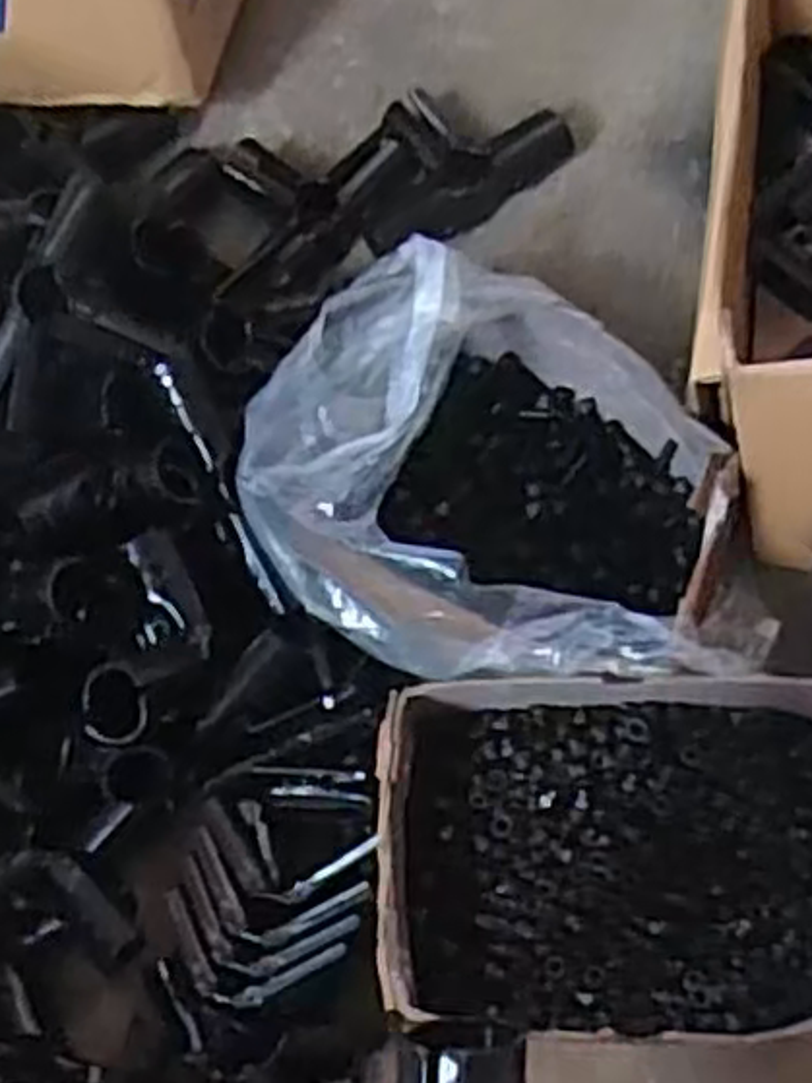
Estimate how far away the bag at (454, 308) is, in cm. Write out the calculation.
Endpoints: (239, 453), (727, 453)
Real size ≈ 23.5 cm
Size in the image = 727 − 239 = 488 px
Focal length ≈ 1280 px
Distance = focal length × real size ÷ size in the image = 1280 × 23.5 ÷ 488 = 61.6 cm
